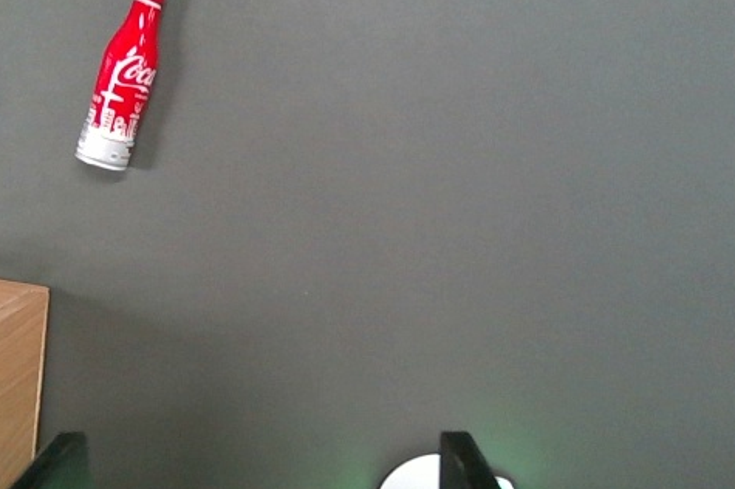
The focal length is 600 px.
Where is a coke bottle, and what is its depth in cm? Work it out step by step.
Location: (127, 71)
Endpoints: (100, 66), (152, 82)
Size in pixels = sqrt((152 - 100)^2 + (82 - 66)^2) = 54 px
Actual size: about 5.2 cm
Distance = focal length * actual size / size in pixels = 600 * 5.2 / 54 = 57.8 cm
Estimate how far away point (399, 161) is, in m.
0.640
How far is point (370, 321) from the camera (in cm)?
67.0
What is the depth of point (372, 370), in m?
0.680
